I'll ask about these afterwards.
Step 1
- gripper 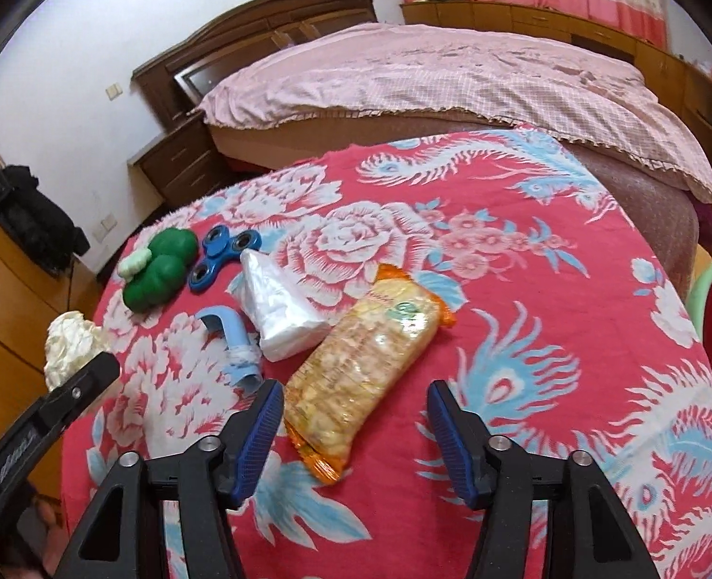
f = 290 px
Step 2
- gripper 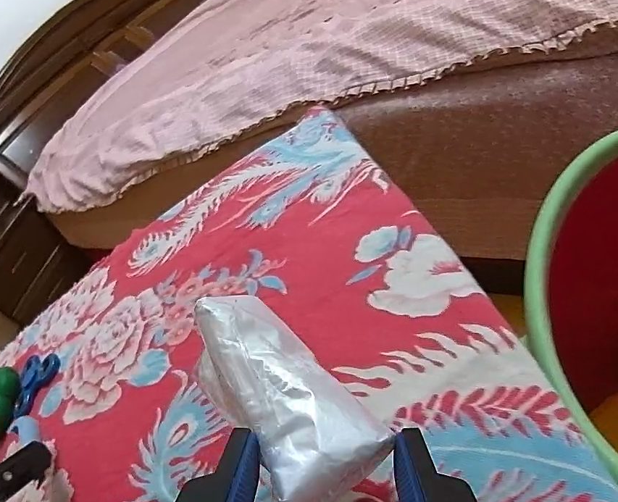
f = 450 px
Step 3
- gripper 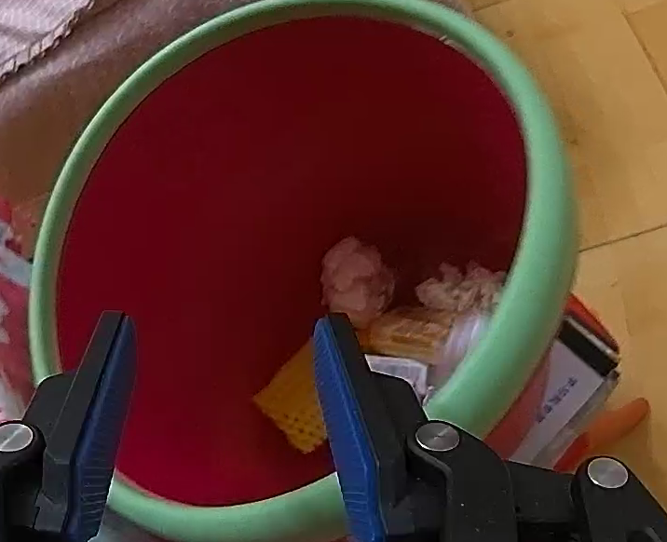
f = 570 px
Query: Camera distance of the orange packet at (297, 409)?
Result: Looks like 15.4 inches.
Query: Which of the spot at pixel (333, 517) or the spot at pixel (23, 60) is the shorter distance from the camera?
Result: The spot at pixel (333, 517), it seems.
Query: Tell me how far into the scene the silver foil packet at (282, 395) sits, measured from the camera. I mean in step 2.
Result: About 4.7 inches.
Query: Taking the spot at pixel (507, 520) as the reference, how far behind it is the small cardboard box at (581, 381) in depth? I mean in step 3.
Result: Roughly 11.7 inches.
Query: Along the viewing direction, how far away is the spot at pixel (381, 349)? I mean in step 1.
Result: Depth: 4.8 inches.
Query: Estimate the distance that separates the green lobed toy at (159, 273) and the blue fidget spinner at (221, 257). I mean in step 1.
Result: roughly 2.3 inches
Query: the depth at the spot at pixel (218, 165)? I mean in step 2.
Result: 33.7 inches, roughly.
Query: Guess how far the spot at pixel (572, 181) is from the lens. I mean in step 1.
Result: Close to 7.5 inches.
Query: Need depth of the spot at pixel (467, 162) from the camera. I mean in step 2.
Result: About 23.0 inches.
